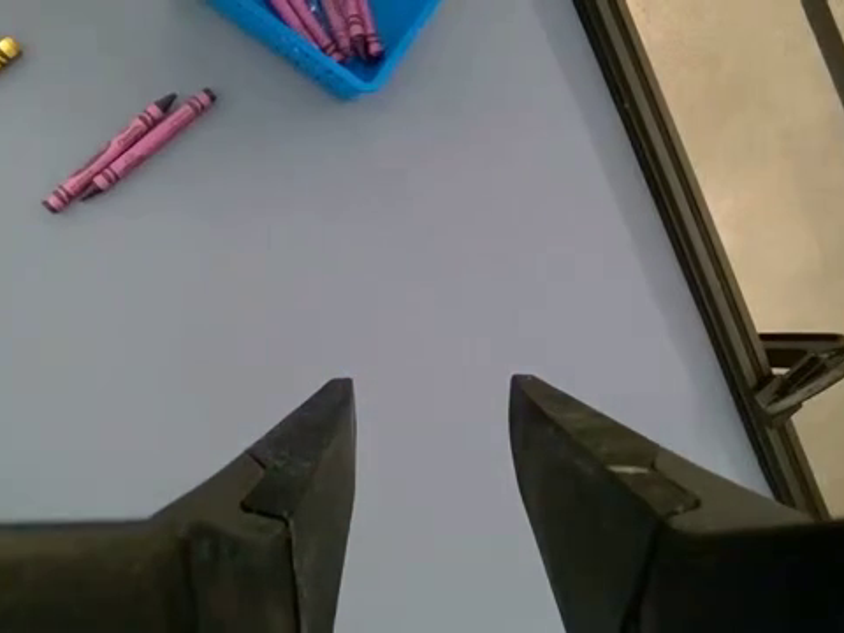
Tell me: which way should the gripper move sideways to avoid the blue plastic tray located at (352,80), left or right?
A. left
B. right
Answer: B. right
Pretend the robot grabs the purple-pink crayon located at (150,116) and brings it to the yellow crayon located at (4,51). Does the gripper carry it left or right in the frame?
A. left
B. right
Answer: A. left
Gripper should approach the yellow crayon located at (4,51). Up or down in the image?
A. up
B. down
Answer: A. up
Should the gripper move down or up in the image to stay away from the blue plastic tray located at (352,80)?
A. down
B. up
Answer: A. down
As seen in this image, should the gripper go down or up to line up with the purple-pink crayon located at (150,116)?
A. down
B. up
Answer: B. up
